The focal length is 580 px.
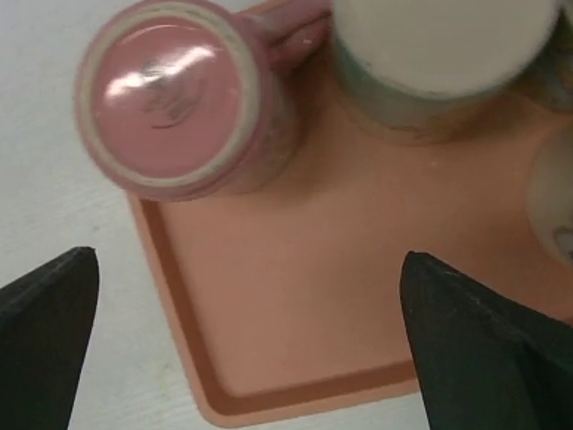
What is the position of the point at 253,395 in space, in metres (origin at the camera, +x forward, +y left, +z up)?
(0.350, 0.020, -0.107)

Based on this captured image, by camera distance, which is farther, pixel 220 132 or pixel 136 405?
pixel 136 405

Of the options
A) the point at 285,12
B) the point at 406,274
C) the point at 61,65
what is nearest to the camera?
the point at 406,274

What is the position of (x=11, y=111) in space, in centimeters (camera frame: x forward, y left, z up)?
(38.4, 18.8, 7.0)

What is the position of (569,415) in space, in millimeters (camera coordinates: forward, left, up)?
(73, -34, -24)

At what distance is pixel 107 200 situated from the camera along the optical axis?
0.377m

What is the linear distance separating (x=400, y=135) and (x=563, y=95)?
0.260 feet

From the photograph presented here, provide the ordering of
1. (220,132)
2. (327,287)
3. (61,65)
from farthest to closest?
(61,65) > (327,287) > (220,132)

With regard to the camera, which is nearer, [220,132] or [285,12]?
[220,132]

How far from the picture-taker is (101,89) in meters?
0.234

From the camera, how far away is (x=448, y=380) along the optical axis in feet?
0.380

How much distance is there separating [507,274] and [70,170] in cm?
27.8

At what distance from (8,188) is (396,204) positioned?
0.846ft

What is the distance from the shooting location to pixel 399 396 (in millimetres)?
355

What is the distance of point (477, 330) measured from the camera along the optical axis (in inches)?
3.95

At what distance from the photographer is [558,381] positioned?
2.96 inches

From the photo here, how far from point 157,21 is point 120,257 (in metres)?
0.191

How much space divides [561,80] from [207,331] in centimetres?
23.5

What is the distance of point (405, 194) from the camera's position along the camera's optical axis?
337 millimetres

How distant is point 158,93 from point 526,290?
0.748 ft

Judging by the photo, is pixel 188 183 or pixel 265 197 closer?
pixel 188 183

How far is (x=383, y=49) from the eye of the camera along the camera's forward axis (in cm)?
19.6

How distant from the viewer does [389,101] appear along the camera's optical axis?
8.60 inches
